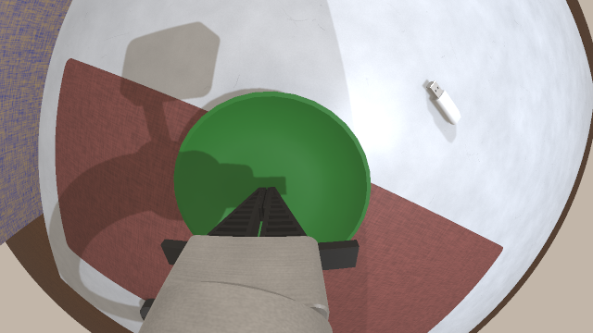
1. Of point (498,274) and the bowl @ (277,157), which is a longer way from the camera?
point (498,274)
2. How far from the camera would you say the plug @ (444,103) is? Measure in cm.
14.1
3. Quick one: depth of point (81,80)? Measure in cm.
12.4
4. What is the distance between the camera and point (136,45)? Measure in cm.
12.4
